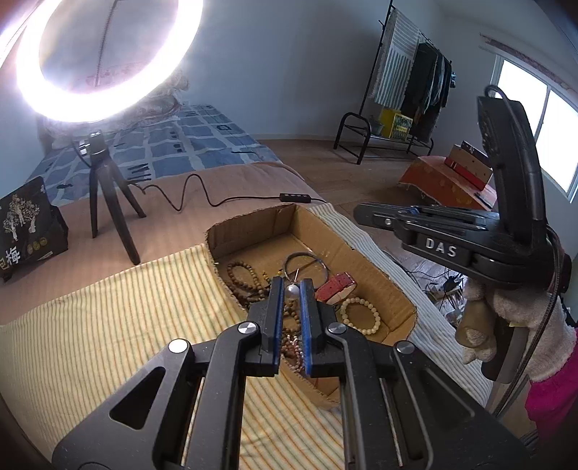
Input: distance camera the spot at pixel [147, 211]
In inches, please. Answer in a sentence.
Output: From the viewpoint of this photo, the spot at pixel [147, 211] is 14.9 in away.
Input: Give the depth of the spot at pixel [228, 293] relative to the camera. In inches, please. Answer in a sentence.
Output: From the viewpoint of this photo, the spot at pixel [228, 293] is 8.7 in away.
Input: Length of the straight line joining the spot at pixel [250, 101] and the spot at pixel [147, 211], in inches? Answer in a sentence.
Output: The vector from the spot at pixel [250, 101] to the spot at pixel [147, 211] has a length of 57.1 in.
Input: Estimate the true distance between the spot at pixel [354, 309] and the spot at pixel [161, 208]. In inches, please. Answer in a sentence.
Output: The direct distance between the spot at pixel [354, 309] and the spot at pixel [161, 208] works out to 15.6 in.
